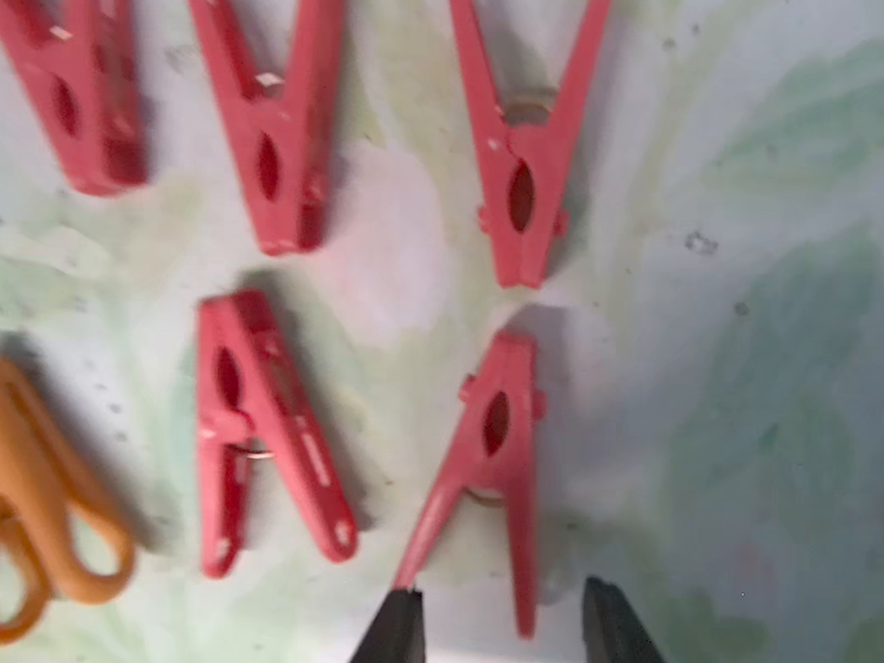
the red clothespin at pixel (78, 61) in-plane fingertip correction: left by 8.4cm, up by 7.4cm
fingertip move to the orange clothespin at pixel (17, 476): left by 10.0cm, up by 0.1cm, forward by 2.7cm
the red clothespin at pixel (78, 61) depth along approach from the fingertips: 5.9cm
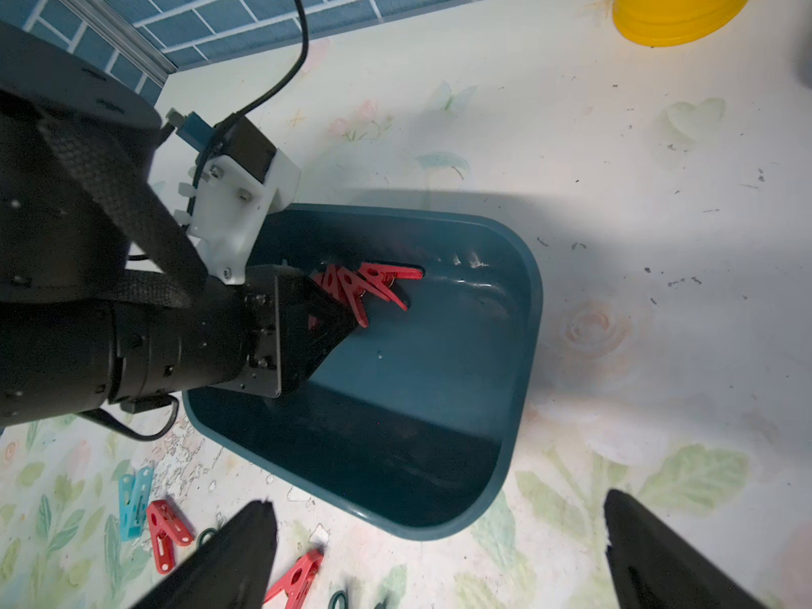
the teal clothespin depth along approach from the fingertips: 16.1cm
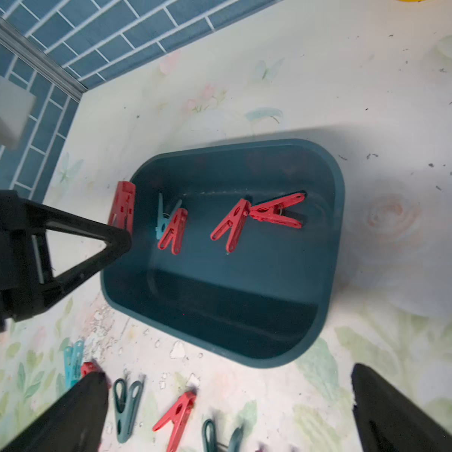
the orange clothespin at pixel (179, 411) depth along approach from the fingertips: 9.0cm
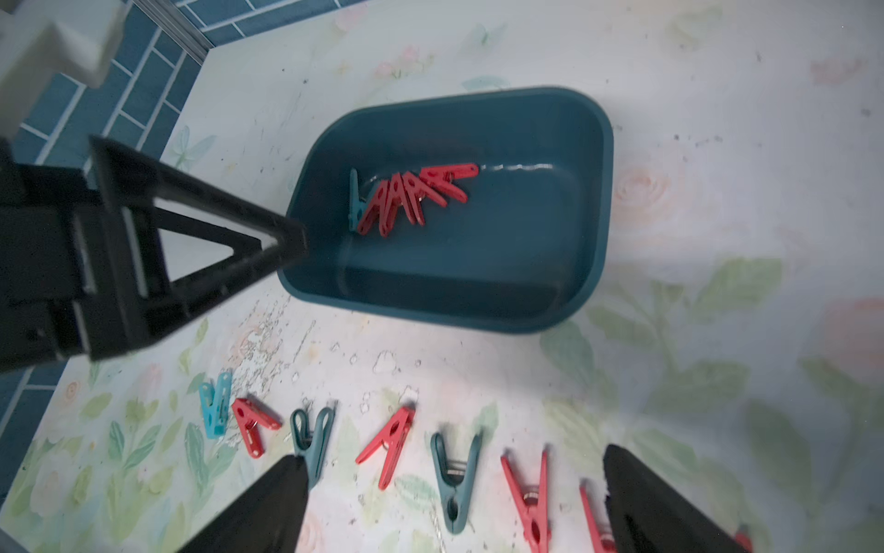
the orange clothespin at pixel (391, 436) depth along approach from the fingertips: 9.9cm
